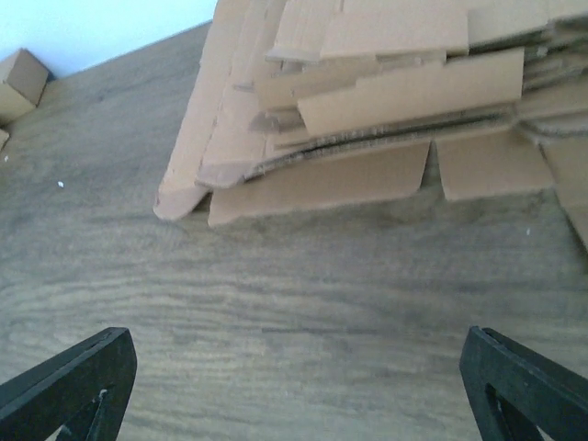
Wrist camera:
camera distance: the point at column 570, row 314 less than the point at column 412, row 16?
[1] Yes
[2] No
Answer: 1
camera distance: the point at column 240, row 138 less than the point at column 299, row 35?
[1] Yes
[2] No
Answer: 2
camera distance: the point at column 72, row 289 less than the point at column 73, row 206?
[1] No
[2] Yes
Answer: 2
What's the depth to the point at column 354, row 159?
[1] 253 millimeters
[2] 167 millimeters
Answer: 1
